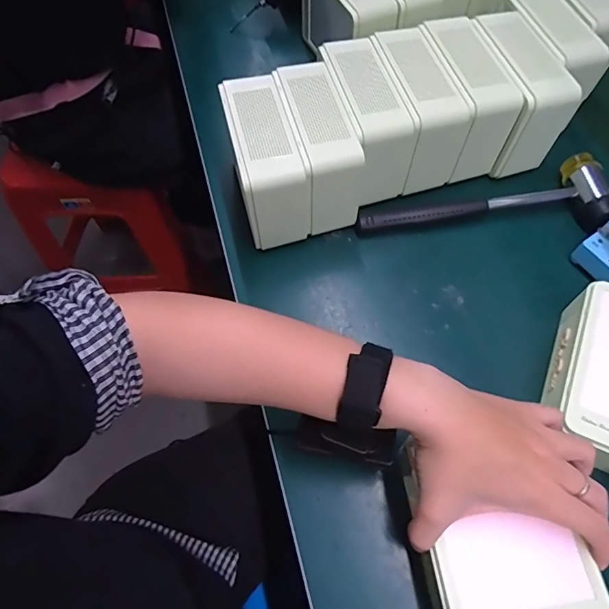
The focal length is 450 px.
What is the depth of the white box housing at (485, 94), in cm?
47.0
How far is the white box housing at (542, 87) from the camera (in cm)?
47.0
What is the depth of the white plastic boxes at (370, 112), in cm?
45.4
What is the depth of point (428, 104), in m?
0.43
